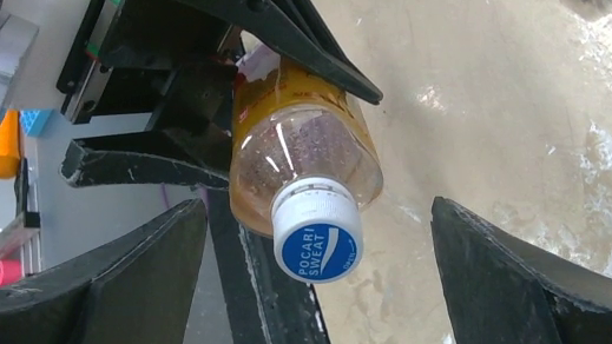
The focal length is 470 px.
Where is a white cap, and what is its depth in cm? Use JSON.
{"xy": [315, 210], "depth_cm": 14.8}
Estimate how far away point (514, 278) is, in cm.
8.5
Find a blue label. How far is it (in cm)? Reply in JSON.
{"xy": [320, 251], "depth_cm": 15.0}
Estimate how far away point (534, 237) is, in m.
0.327
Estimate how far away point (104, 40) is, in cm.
17.9
